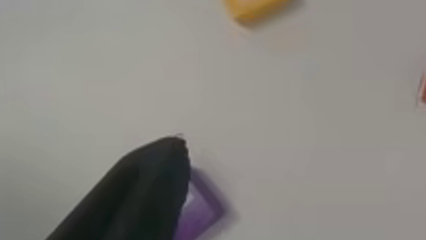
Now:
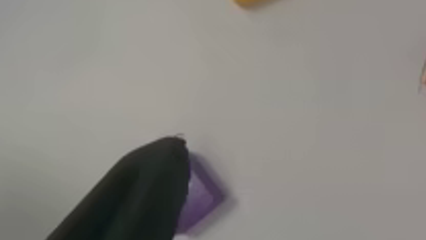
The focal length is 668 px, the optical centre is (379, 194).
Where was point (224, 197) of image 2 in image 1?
[224, 212]
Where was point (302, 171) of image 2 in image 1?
[301, 184]
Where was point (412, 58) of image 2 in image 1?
[408, 75]
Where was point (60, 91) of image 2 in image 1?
[64, 107]
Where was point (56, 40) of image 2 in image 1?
[60, 57]
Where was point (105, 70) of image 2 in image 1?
[108, 87]
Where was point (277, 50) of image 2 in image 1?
[276, 66]
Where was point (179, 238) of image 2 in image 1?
out of view
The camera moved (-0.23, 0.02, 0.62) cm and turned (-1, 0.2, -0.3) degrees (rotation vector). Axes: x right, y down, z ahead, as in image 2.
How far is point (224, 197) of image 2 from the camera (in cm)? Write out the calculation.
In image 1: (224, 212)
Lens distortion: small
With the camera's turn undone = (224, 212) rotated by (1, -0.2, 0.3) degrees = (222, 200)
Parallax in y = 200 - 197 = 3 px, too small to triangulate
Depth ≈ 32.4 cm
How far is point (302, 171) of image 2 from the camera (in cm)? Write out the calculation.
In image 1: (301, 184)
Lens distortion: small
With the camera's turn undone = (301, 184) rotated by (1, -0.2, 0.3) degrees = (299, 172)
Parallax in x = 299 - 302 = -3 px, too small to triangulate
Depth ≈ 32.8 cm
